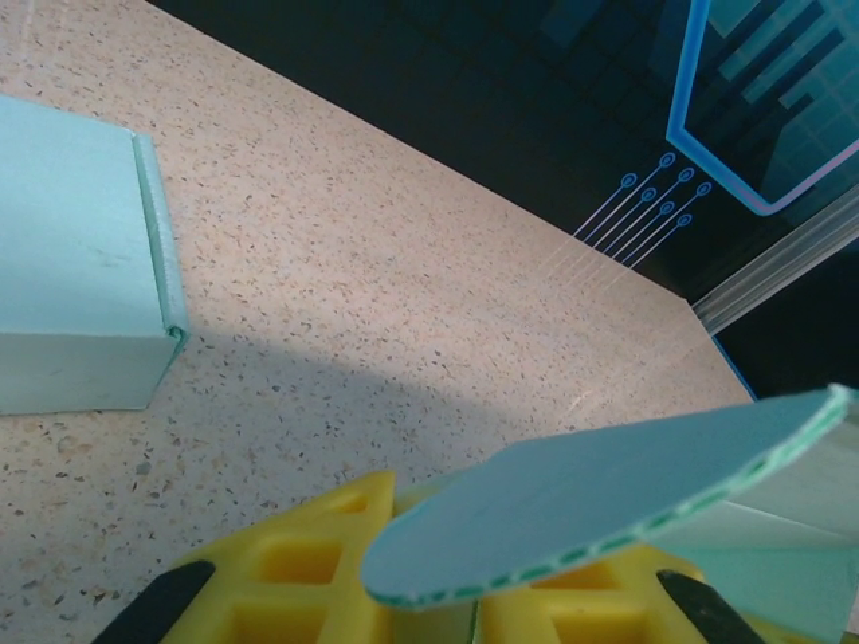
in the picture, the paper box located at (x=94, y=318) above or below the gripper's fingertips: above
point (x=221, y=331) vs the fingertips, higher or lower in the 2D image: higher
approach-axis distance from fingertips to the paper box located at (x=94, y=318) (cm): 6.3
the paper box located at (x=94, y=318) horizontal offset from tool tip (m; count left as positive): 0.098
